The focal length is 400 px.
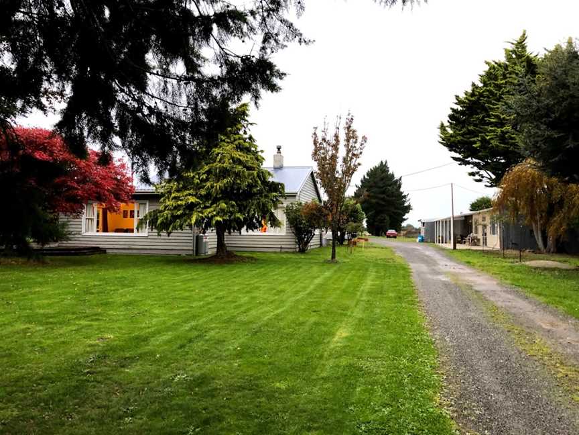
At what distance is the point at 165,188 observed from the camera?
14.3m

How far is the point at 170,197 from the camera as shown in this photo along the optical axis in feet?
46.9

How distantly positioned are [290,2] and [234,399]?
3600mm

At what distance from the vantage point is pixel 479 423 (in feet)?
10.2

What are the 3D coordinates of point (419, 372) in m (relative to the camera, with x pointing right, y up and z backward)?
(1.35, -1.60, -4.11)

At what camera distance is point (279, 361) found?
438 cm

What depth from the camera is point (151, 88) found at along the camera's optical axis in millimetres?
3723

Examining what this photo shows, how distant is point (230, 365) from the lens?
4.26m

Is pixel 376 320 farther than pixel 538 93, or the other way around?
pixel 538 93

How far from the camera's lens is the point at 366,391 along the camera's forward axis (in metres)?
3.63

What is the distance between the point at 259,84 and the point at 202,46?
651mm

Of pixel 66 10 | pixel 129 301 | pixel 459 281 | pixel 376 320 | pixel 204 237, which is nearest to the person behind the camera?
pixel 66 10

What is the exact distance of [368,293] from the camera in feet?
28.6

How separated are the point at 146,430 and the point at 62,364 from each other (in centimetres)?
185

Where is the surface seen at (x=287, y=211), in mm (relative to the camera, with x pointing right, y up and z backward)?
(-82, 311, -19438)

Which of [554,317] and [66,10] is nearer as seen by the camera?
[66,10]

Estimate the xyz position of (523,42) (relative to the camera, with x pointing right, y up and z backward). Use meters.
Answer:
(14.21, 10.62, -24.20)

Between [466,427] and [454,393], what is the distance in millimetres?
627

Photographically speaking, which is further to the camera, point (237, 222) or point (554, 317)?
point (237, 222)

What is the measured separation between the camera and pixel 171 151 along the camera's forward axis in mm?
3875

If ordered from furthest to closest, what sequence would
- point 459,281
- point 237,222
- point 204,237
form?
point 204,237 > point 237,222 > point 459,281

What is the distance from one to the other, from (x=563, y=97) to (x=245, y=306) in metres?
10.8

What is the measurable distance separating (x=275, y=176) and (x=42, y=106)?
19.2 metres
